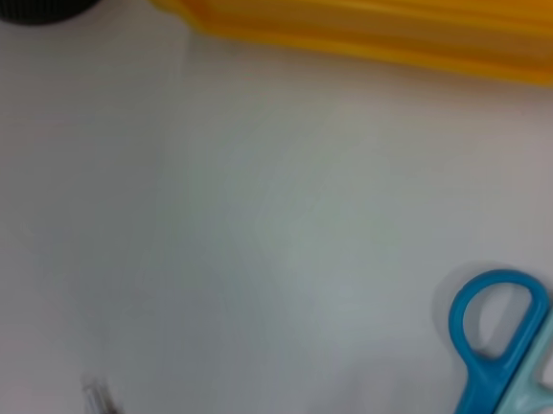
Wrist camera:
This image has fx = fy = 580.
Depth reading at point (37, 92)?
A) 74cm
B) 12cm
C) 40cm
D) 22cm
Answer:
D
How far does point (311, 288) lie from the point of view of this shot?
A) 43cm
B) 9cm
C) 93cm
D) 20cm
Answer:
D
Distance of point (344, 403) from the lens?
A) 48cm
B) 20cm
C) 75cm
D) 31cm
Answer:
B
I'd like the distance from the camera to point (240, 81).
A) 4cm
B) 2cm
C) 9cm
D) 21cm
Answer:
D
Distance of point (552, 331) from the lens?
A) 6cm
B) 10cm
C) 19cm
D) 3cm
Answer:
C
How much distance separates the camera from point (253, 86)?
A) 21cm
B) 13cm
Answer:
A
